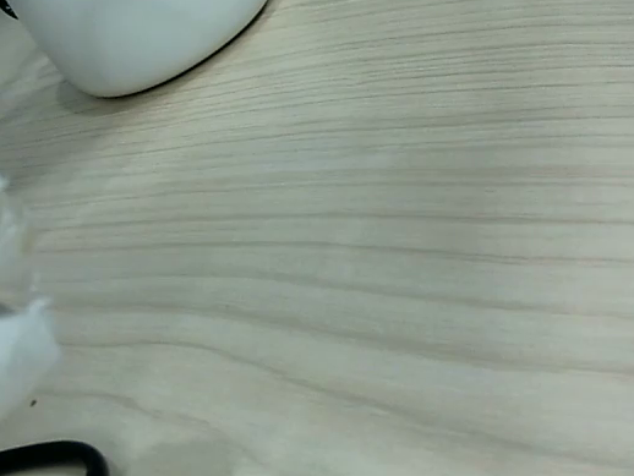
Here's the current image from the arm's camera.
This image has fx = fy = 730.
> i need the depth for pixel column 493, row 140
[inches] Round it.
It's about 3 inches away.
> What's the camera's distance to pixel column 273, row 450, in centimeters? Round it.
7 centimeters.
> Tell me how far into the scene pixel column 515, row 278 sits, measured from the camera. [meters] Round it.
0.07 meters, roughly.
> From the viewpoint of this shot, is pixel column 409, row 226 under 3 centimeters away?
No
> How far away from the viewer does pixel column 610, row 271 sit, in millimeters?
It's roughly 63 millimeters from the lens.
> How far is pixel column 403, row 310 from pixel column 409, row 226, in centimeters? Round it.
1 centimeter
